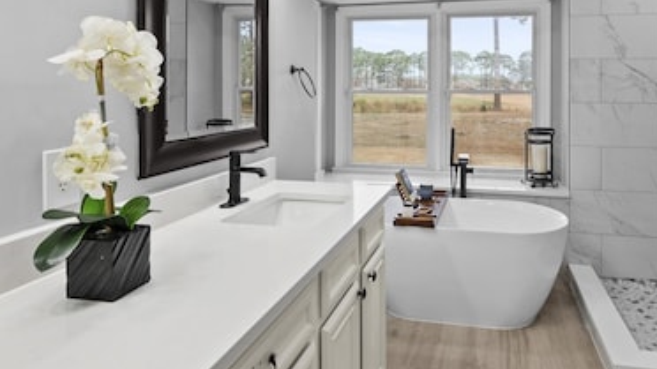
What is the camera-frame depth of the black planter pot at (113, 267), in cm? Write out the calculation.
Opposite edges: (65, 262), (150, 262)
Actual span across the line of sight: about 16.1 cm
Span in pixels = 150 - 65 = 85 px
Focal length: about 480 px
Depth = focal length * actual span / span in pixels = 480 * 16.1 / 85 = 90.9 cm
